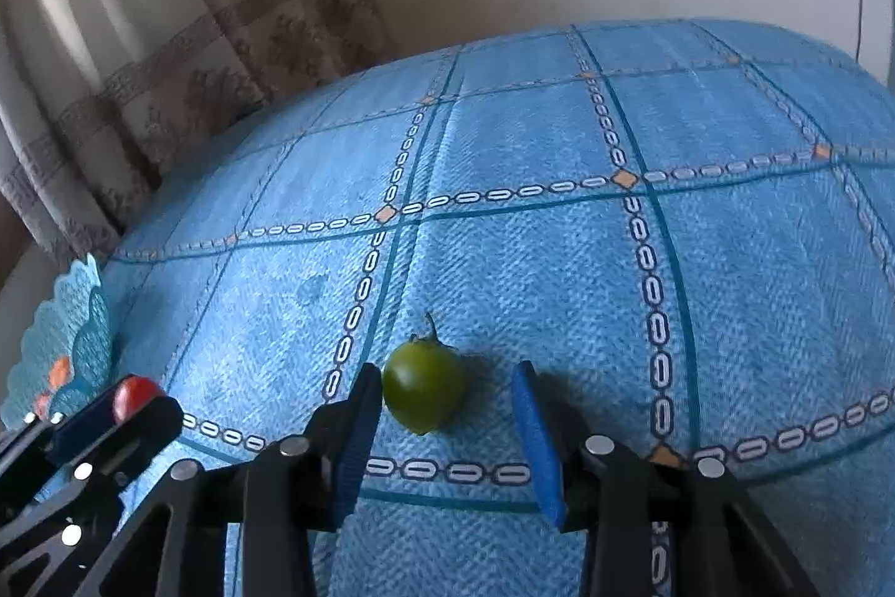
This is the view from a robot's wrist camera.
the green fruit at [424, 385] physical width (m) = 0.03
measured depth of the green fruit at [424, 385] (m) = 0.11
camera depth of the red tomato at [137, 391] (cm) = 11
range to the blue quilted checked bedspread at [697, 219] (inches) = 5
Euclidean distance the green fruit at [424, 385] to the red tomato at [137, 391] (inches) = 4
